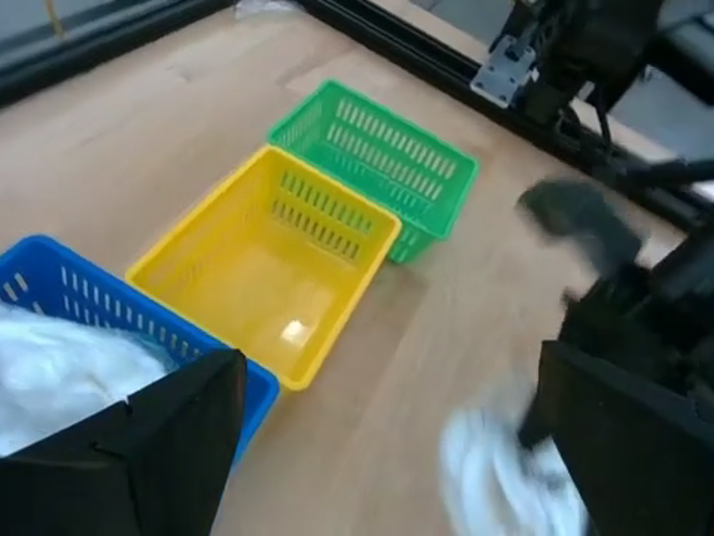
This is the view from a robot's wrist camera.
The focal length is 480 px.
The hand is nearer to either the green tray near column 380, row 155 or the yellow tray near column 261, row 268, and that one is the yellow tray.
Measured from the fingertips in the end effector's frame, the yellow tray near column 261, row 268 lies 7.2 cm left, 6.1 cm down and 23.2 cm forward.
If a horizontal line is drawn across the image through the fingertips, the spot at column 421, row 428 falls below it.
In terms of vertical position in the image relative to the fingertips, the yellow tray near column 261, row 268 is further up.
